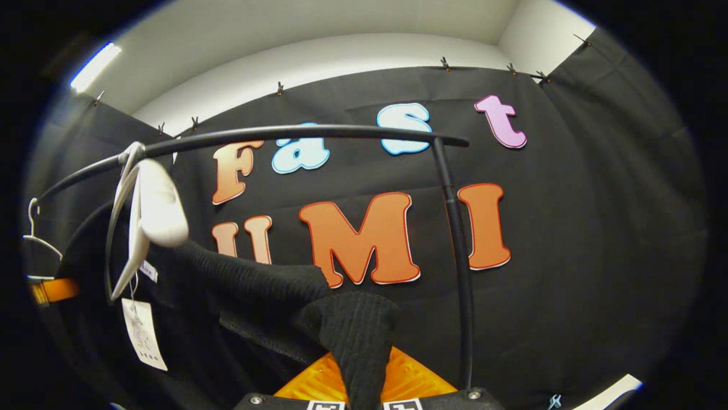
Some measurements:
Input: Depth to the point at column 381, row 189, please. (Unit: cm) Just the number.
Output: 74.8
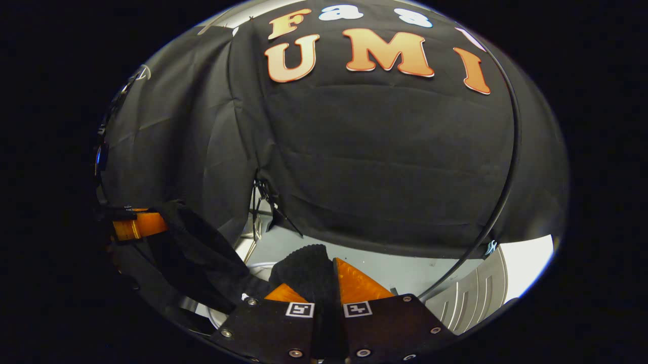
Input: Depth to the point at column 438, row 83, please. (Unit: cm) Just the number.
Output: 39.0
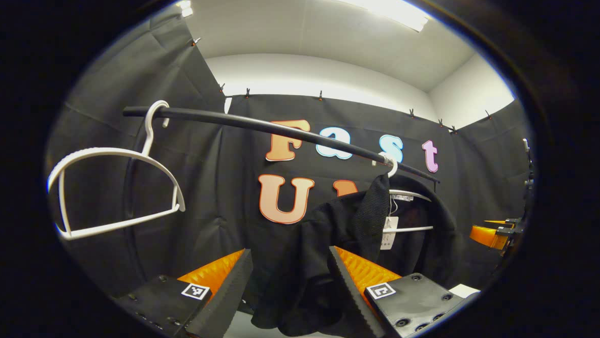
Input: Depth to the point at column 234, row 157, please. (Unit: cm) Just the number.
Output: 109.6
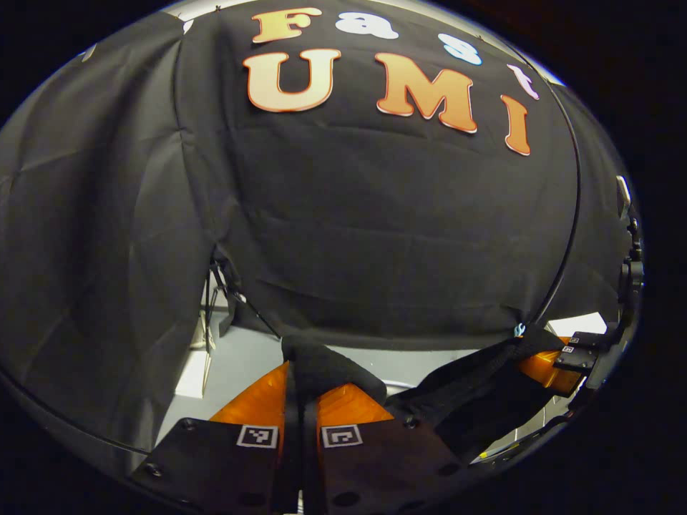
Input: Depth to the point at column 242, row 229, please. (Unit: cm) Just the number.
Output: 85.4
